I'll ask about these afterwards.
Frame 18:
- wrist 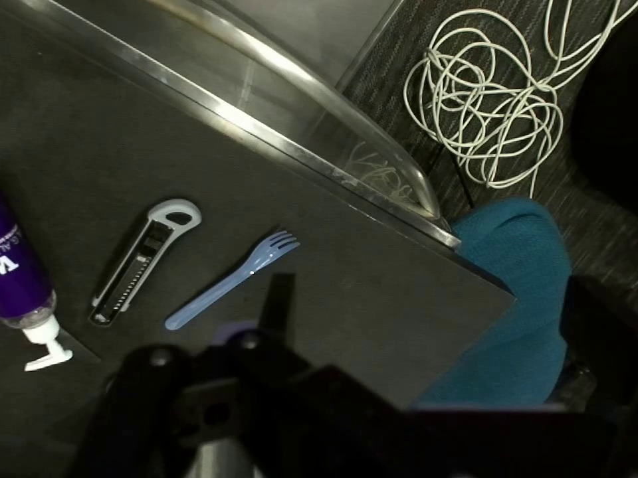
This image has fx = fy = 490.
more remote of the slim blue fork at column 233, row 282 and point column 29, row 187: slim blue fork at column 233, row 282
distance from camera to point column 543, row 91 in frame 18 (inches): 54.4
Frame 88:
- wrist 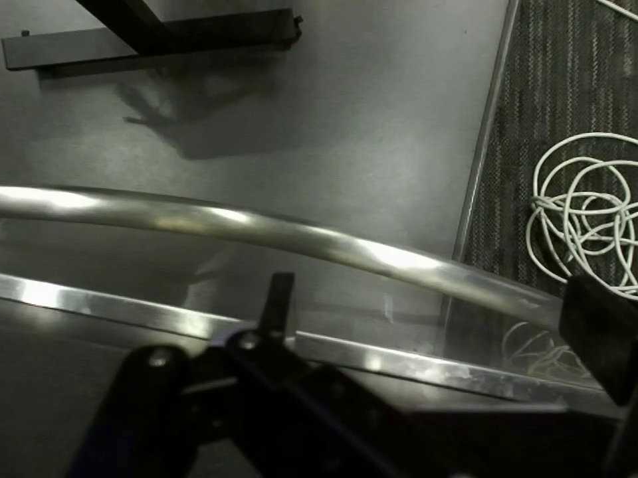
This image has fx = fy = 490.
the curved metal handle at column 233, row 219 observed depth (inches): 12.5
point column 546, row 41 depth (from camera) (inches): 41.3
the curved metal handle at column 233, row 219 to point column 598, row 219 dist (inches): 38.9
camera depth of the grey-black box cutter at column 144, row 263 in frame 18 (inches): 17.8
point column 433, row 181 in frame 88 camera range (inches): 42.0
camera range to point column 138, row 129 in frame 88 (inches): 42.0
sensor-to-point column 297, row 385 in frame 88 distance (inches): 3.6
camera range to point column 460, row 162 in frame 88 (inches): 42.0
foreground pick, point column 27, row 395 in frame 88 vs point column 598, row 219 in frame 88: point column 27, row 395 in frame 88
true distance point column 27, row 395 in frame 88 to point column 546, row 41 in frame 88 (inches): 45.4
